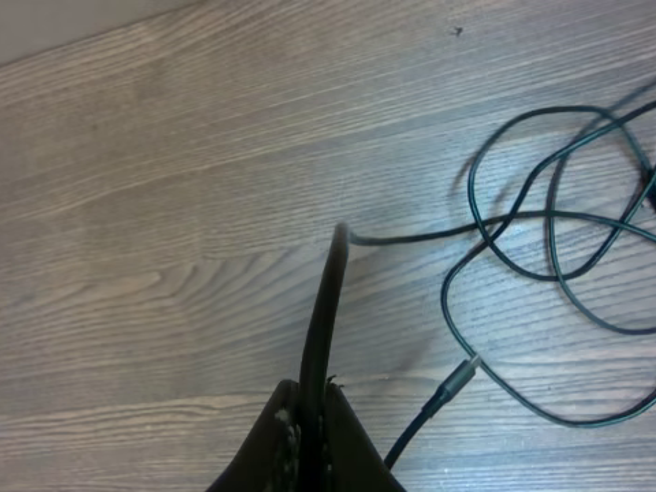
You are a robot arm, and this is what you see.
Camera distance of the point at (313, 30), in mm?
approx. 412 mm

How far from the camera would you say the point at (224, 92) is, in mm?
approx. 426 mm

Let me check the distance from the point at (627, 403) to the point at (529, 394). Report lengths in mm.
approx. 71 mm

Work out how far the point at (377, 398) is from the camera's viewpoint. Report lengths in mm.
approx. 383 mm

Find the depth of the point at (576, 424). Report lengths in mm.
approx. 352 mm

how far behind the point at (529, 394), depth-wise, is the point at (23, 250), in mm?
approx. 98 mm

How far back from the lens is the point at (627, 403), in mm?
approx. 348 mm

Can you estimate how far the point at (23, 250) is from the point at (313, 30), in mm?
approx. 375 mm

